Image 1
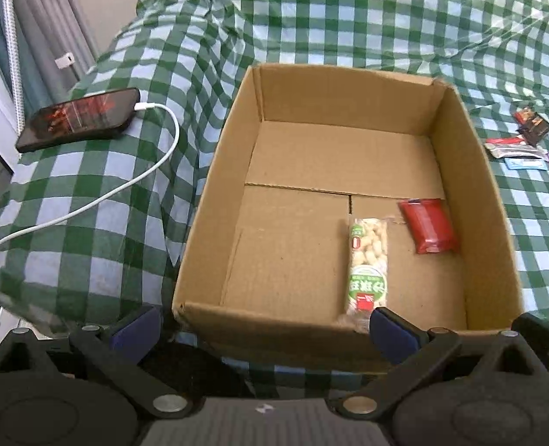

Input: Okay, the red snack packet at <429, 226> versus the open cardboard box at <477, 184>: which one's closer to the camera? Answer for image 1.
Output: The open cardboard box.
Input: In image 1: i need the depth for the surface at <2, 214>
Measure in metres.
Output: 0.233 meters.
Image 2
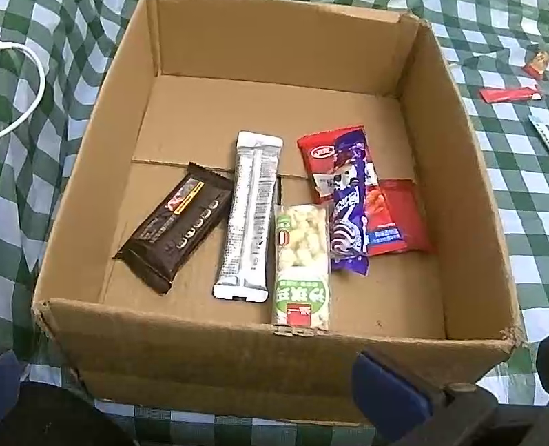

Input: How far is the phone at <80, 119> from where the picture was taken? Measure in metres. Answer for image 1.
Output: 0.300 meters.
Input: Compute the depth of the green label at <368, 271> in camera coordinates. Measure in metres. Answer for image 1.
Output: 0.300 meters.
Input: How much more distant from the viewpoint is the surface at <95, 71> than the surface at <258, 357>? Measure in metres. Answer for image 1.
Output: 0.084 meters.
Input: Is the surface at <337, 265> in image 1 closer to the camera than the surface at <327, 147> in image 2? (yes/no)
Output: Yes.
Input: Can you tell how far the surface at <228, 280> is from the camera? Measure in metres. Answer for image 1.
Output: 0.334 meters.
